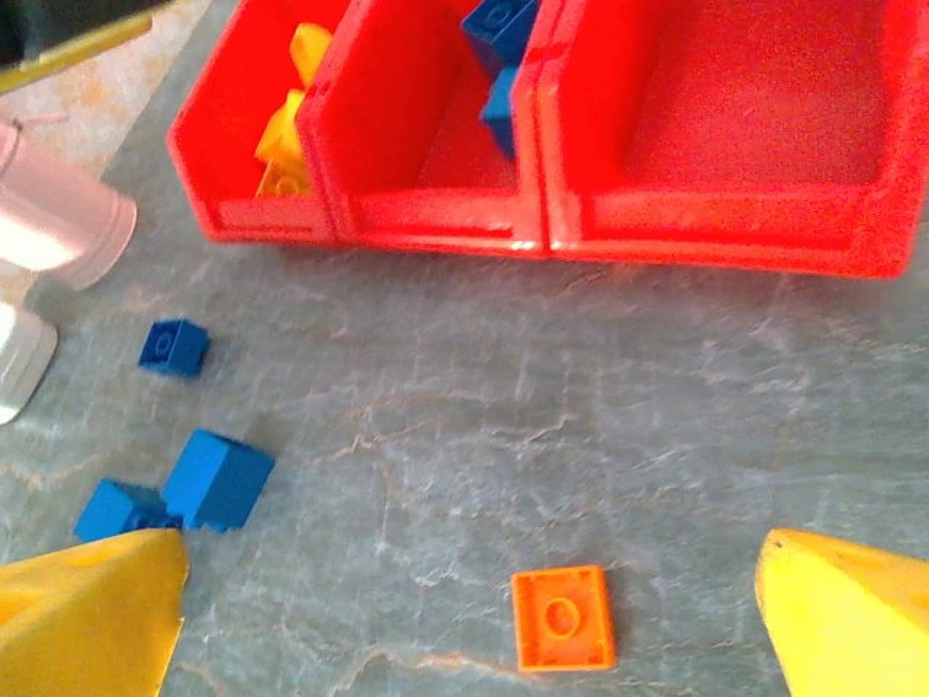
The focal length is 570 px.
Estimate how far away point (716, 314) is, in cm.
22.5
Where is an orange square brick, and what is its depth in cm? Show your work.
Location: (559, 603)
Edge pixels: (516, 624), (610, 616)
Span in the image = √((610 − 516)² + (624 − 616)²) = 94 px
True span ≈ 3.3 cm
Depth = focal length × true span / span in the image = 570 × 3.3 / 94 = 20.0 cm
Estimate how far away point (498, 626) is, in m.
0.22
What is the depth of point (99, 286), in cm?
46.3
